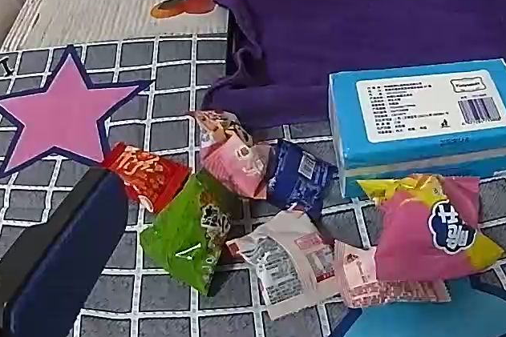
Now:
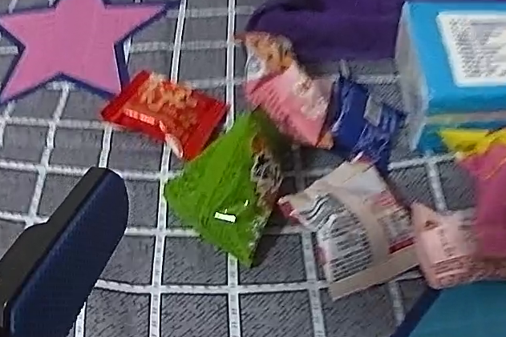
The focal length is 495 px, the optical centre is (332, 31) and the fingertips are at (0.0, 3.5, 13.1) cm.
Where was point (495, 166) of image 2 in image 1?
[395, 208]
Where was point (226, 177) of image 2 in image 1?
[182, 226]
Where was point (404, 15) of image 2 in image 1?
[330, 85]
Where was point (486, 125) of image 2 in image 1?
[399, 174]
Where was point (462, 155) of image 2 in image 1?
[378, 201]
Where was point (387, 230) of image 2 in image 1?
[314, 264]
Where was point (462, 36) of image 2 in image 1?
[377, 99]
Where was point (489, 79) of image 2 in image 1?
[400, 135]
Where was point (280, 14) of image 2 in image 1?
[229, 91]
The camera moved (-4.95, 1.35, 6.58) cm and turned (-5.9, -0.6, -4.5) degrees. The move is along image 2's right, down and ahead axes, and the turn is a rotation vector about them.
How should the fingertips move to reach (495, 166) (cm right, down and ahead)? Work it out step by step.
Same point in image 1: (395, 208)
Lens distortion: too large to triangulate
Estimated depth: about 24.0 cm
Right of the camera: about 8.4 cm
Down from the camera: about 7.0 cm
From the fingertips = (right, down, depth) - fingertips = (8.4, 7.0, 24.0) - (0.0, 3.5, 13.1) = (8.4, 3.5, 10.9) cm
If I closed now, would that point be between the fingertips? no
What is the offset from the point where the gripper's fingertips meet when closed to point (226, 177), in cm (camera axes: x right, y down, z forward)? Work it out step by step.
Same point in image 1: (182, 226)
Lens distortion: too large to triangulate
Estimated depth: about 24.3 cm
Right of the camera: about -5.4 cm
Down from the camera: about 7.5 cm
From the fingertips = (right, down, depth) - fingertips = (-5.4, 7.5, 24.3) - (0.0, 3.5, 13.1) = (-5.4, 4.0, 11.2) cm
If I closed now, would that point be between the fingertips? no
